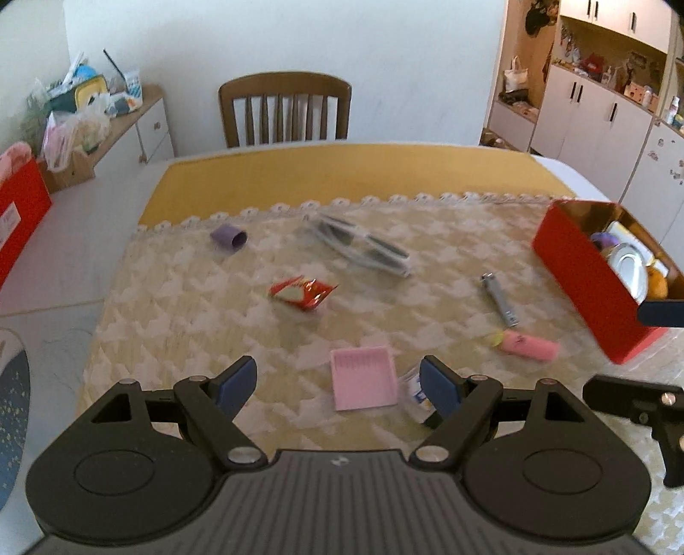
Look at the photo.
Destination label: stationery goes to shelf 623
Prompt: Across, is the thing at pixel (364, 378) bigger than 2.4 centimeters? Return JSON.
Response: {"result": true}

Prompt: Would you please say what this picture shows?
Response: It shows a black robot gripper over a table with a patterned cloth and several small items scattered on it.

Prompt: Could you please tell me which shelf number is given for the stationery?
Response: The stationery goes to shelf 623.

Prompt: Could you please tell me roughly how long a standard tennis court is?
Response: A standard tennis court is about 23.8 metres long.

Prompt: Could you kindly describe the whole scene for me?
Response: A table with a beige patterned cloth holds a few small objects, including a pink square, a shiny red wrapper and a small purple item. A wooden chair stands behind it against a pale wall, with white cabinets to the sides. Black gripper parts fill the front of the view, and a red box of assorted things sits on the right.

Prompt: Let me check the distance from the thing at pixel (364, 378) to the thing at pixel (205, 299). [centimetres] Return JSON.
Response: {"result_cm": 14.6}

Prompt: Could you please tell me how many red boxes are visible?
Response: Two red boxes

